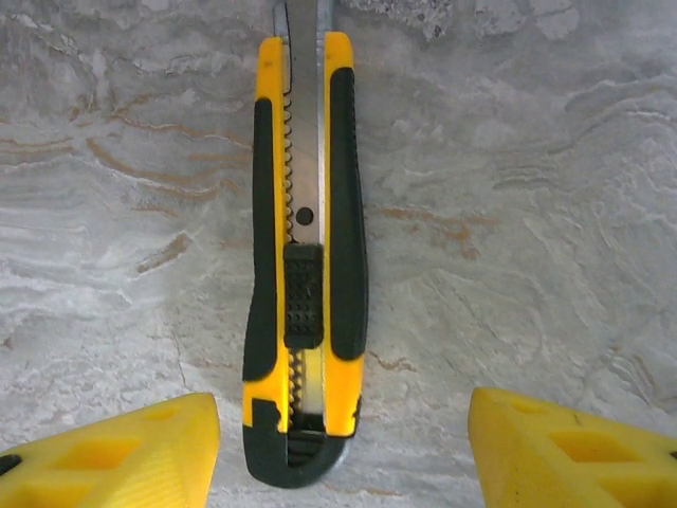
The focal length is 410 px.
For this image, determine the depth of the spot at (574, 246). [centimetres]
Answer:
I'd say 12.9 cm.
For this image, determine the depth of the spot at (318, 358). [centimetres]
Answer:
I'd say 13.5 cm.
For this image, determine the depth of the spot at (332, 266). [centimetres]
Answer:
I'd say 12.6 cm.
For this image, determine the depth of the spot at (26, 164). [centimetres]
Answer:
I'd say 15.3 cm.
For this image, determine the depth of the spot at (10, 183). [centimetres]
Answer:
I'd say 15.5 cm.
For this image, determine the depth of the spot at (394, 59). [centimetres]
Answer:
I'd say 13.1 cm.
